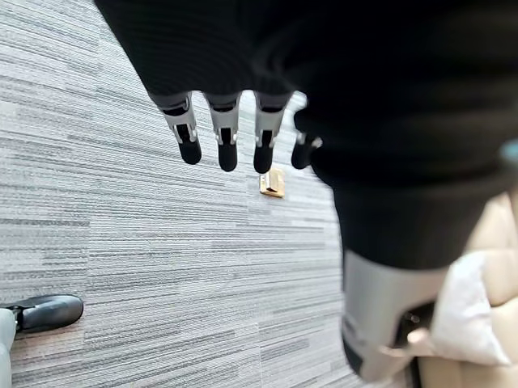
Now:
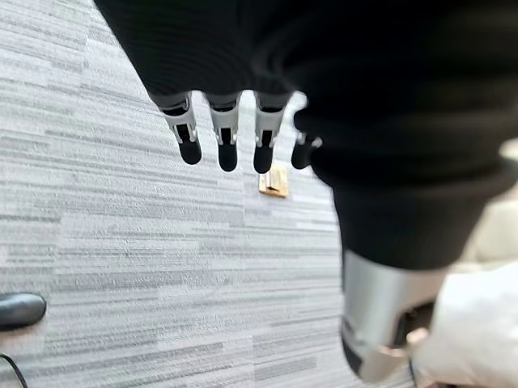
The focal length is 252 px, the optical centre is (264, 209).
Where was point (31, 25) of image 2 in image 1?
[44, 24]
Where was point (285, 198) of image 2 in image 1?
[282, 198]
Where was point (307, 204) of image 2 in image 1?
[301, 203]
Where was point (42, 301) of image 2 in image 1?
[80, 300]
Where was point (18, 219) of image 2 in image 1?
[48, 224]
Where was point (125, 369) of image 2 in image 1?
[155, 358]
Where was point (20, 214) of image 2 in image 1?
[52, 219]
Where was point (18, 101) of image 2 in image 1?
[38, 105]
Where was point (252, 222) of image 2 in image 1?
[256, 221]
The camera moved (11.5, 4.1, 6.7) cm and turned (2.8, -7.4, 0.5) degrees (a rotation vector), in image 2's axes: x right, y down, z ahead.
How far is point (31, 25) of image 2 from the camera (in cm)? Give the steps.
In image 1: (44, 24)
Lens distortion: too large to triangulate
Depth ≈ 55.9 cm
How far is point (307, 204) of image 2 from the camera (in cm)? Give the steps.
In image 1: (301, 203)
Lens distortion: small
Corrected for the turn = (301, 203) rotated by (-2.8, 7.4, -0.5) degrees = (335, 215)
Shift in x = 335 - 307 = 28 px
Pixels from centre = 335 - 264 = 71 px
Depth = (focal length * move right - pixels from centre * move ahead) / shift = (252 * 11.5 - 71 * 6.7) / 28 = (2898 - 475.7) / 28 = 2422.3 / 28 = 86.5 cm
